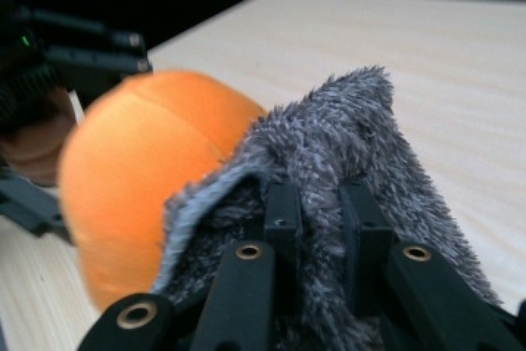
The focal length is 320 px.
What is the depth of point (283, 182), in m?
0.092
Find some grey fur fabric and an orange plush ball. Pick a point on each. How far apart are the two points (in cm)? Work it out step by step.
Grey fur fabric: pixel (324, 140), depth ≈ 9.8 cm
Orange plush ball: pixel (158, 134), depth ≈ 11.6 cm
Difference across the image ≈ 5.8 cm
Depth difference = 11.6 − 9.8 = 1.8 cm
Distance = √(difference across the image² + depth difference²) = √(5.8² + 1.8²) = 6.1 cm
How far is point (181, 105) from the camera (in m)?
0.125
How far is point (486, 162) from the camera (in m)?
0.232
